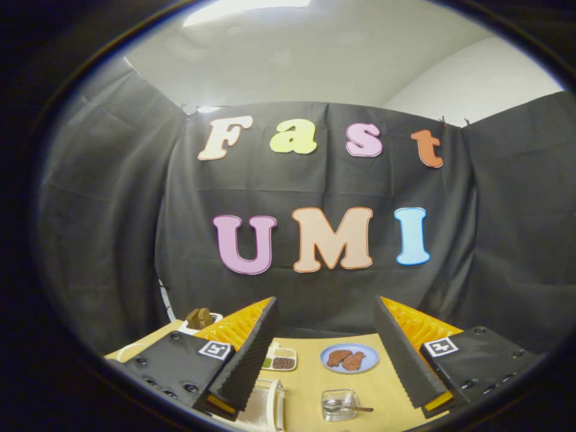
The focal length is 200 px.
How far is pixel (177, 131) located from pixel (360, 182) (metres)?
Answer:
Best guess: 1.170 metres.
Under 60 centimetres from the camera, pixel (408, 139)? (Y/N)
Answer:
N
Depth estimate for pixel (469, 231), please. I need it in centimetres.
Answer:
About 66.0 centimetres.
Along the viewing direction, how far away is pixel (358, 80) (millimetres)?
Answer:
That's 1675 millimetres.
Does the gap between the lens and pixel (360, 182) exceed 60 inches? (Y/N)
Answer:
N
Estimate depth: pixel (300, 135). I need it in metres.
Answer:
Approximately 0.938 metres.
